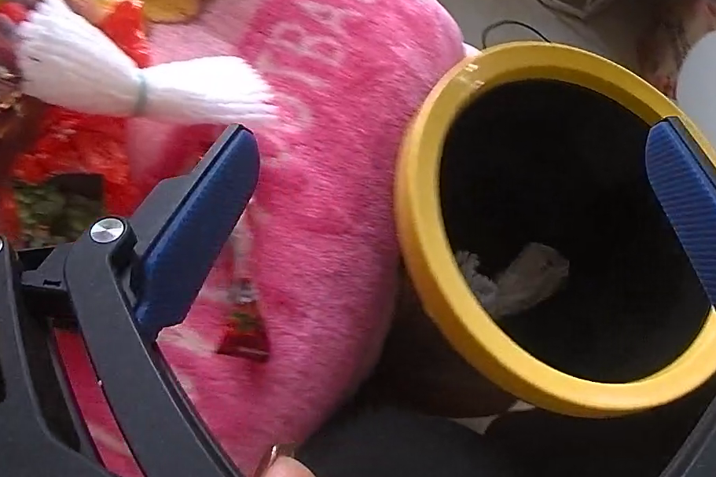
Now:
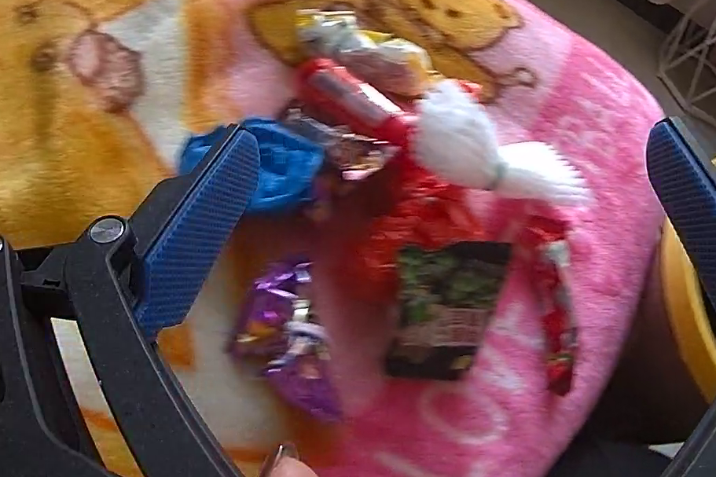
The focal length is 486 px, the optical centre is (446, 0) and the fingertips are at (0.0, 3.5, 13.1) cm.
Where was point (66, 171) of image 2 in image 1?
out of view
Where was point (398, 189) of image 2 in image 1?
[43, 125]
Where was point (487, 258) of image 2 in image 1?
[88, 193]
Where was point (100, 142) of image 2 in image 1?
out of view
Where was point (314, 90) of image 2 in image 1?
out of view
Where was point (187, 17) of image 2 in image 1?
out of view
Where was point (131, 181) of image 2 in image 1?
out of view
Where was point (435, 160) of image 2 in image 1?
[42, 87]
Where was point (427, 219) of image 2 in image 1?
[56, 154]
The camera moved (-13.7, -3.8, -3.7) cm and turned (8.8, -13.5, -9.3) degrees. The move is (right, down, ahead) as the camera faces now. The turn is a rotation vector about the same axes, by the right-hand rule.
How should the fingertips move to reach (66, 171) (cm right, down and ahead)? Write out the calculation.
Same point in image 1: out of view, so can't triangulate
Estimated depth ~ 17.7 cm
Right of the camera ~ -19.2 cm
Down from the camera ~ 8.7 cm
From the fingertips = (right, down, depth) - fingertips = (-19.2, 8.7, 17.7) - (0.0, 3.5, 13.1) = (-19.2, 5.2, 4.6) cm
Between the fingers? no
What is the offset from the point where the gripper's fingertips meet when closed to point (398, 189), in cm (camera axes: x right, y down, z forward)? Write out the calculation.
Same point in image 1: (43, 125)
Lens distortion: too large to triangulate
Estimated depth ~ 23.6 cm
Right of the camera ~ -2.4 cm
Down from the camera ~ 9.8 cm
From the fingertips = (right, down, depth) - fingertips = (-2.4, 9.8, 23.6) - (0.0, 3.5, 13.1) = (-2.4, 6.3, 10.5) cm
Between the fingers? no
